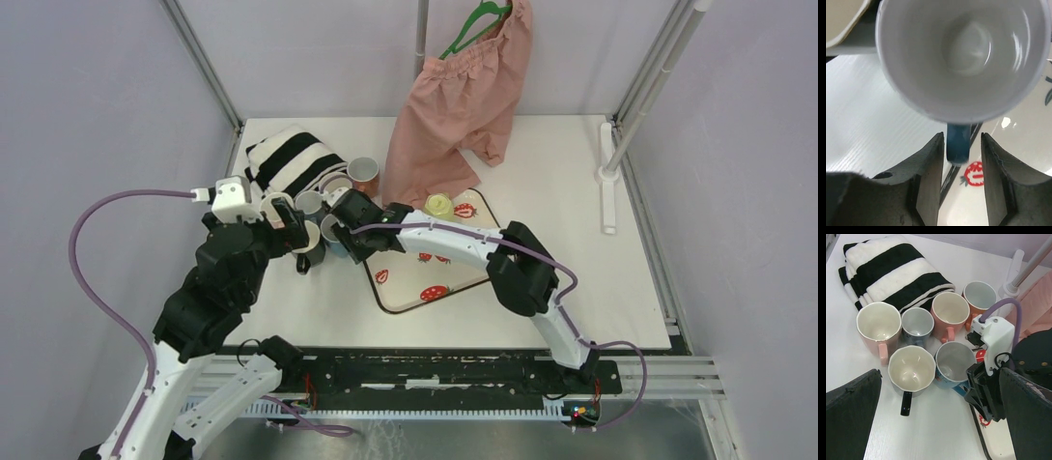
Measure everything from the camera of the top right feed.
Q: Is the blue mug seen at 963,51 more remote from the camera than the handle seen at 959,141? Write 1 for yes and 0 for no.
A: 1
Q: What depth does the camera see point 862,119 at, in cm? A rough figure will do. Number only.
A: 23
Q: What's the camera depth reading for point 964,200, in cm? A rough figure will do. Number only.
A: 23
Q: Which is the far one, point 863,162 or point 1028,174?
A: point 863,162
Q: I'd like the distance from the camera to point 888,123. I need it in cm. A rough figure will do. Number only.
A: 23
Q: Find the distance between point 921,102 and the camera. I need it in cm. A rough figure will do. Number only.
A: 11
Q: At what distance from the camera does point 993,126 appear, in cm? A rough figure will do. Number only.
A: 20
